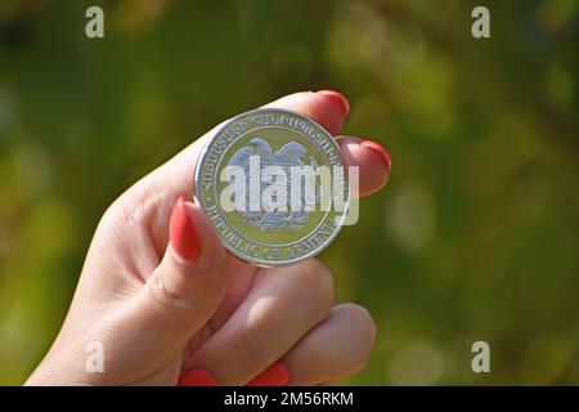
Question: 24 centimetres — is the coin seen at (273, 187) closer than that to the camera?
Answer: no

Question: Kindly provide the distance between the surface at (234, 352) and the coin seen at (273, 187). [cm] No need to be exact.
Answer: The distance is about 5 centimetres.

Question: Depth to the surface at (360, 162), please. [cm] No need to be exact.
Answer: It's 39 centimetres away.

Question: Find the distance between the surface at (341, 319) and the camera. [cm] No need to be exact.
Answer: The surface at (341, 319) sits about 42 centimetres away.

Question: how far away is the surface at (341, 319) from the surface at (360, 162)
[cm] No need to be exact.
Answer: Roughly 5 centimetres in a straight line.

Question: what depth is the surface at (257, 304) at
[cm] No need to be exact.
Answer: 41 centimetres from the camera.

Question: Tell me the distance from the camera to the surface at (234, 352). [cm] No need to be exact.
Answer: Maybe 40 centimetres.

